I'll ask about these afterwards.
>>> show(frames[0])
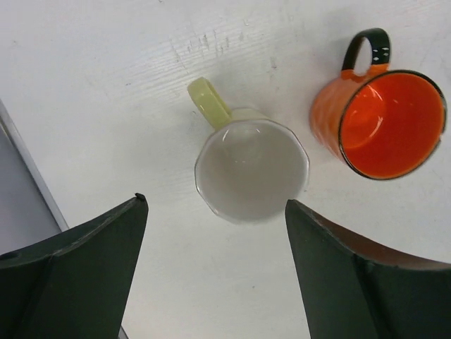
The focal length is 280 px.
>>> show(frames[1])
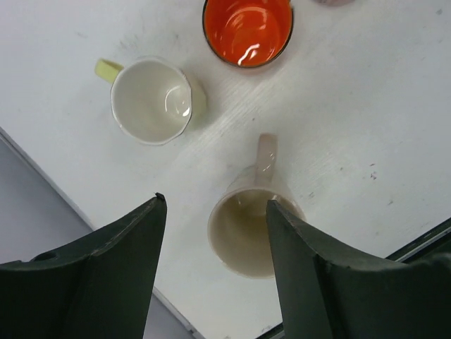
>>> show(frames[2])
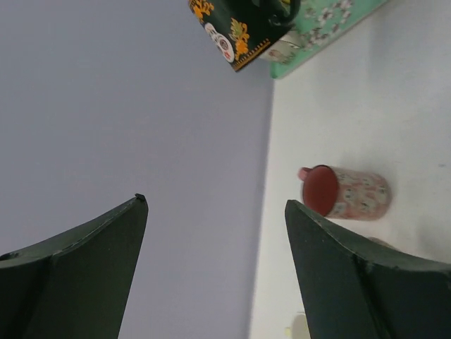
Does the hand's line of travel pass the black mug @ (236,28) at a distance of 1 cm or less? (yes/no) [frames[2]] no
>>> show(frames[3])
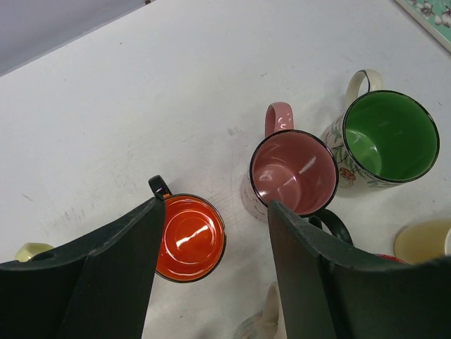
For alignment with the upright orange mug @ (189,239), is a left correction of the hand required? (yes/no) yes
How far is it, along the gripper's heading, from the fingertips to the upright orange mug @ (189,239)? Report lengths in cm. approx. 7.7 cm
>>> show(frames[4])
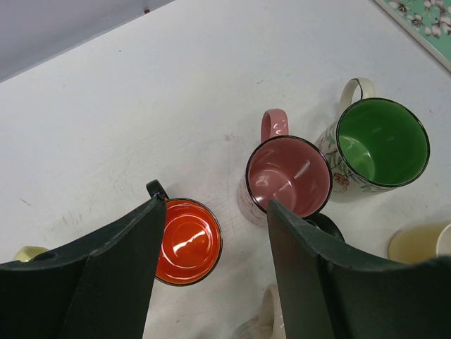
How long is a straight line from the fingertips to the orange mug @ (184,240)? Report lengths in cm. approx. 22.8 cm
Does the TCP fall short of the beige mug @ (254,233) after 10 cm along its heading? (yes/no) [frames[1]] no
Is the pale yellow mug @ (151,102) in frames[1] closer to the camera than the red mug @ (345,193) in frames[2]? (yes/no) yes
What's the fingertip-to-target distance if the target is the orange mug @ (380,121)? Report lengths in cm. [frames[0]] approx. 23.7 cm
